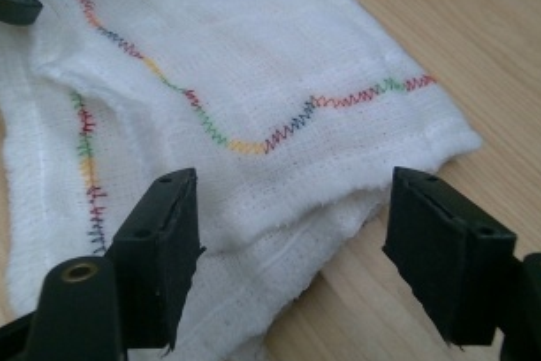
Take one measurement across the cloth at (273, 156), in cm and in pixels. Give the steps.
Actual span ~ 15.6 cm
Opposite edges: (8, 193), (471, 129)
Apparent span = sqrt((471 - 8)**2 + (193 - 129)**2) = 467 px
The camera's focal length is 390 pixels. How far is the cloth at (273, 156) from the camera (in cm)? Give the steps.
Distance = focal length * actual span / apparent span = 390 * 15.6 / 467 = 13.0 cm
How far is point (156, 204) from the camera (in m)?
0.076
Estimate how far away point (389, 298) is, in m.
0.128
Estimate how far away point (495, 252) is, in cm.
6.5
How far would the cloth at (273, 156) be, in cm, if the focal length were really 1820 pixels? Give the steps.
Distance = focal length * actual span / apparent span = 1820 * 15.6 / 467 = 60.8 cm
